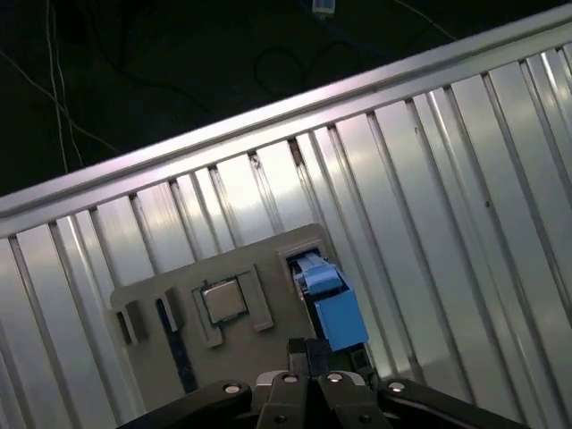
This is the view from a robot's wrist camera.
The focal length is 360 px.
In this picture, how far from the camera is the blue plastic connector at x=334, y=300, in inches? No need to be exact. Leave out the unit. 7
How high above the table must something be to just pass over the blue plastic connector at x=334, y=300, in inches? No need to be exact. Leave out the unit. 6
